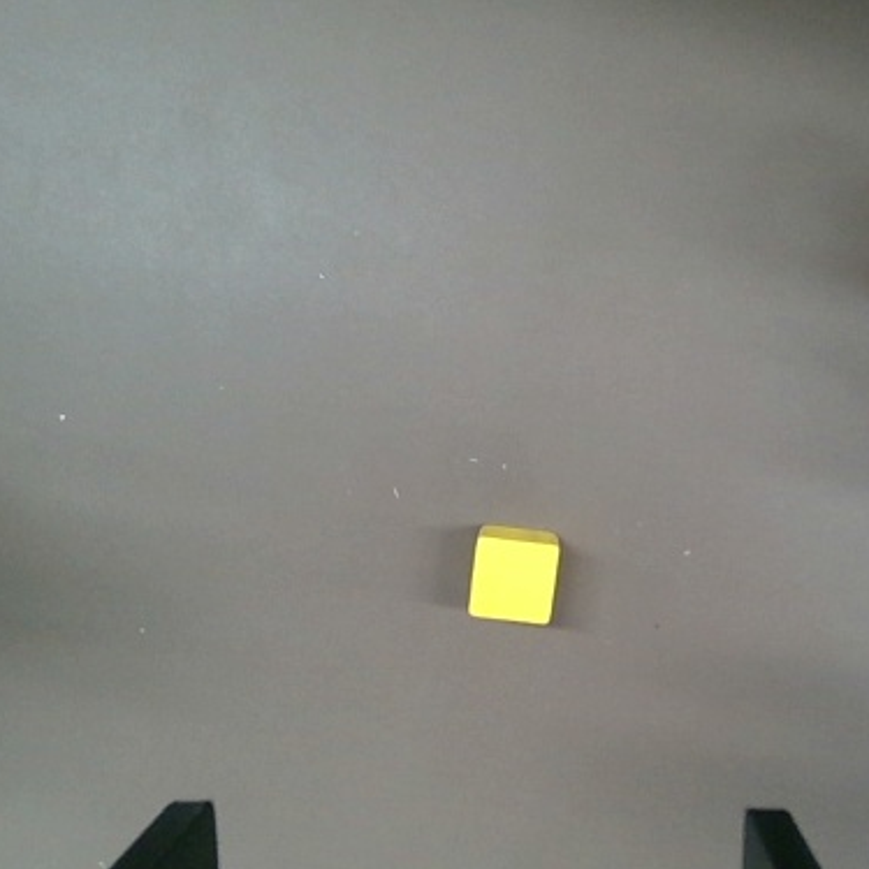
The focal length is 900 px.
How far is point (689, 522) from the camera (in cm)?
58.3
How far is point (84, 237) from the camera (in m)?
0.56
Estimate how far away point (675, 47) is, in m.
0.54
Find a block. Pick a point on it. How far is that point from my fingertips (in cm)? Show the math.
Where the fingertips would meet: at (489, 830), depth ≈ 16.4 cm
Block: at (515, 575), depth ≈ 53.3 cm
Ahead = object depth − fingertip depth = 53.3 − 16.4 = 36.9 cm
Right of the fingertips ≈ -0.8 cm
Down from the fingertips ≈ -1.7 cm
Straight-line distance = √(ahead² + right² + down²) = √(36.9² + (-0.8)² + (-1.7)²) = 36.9 cm
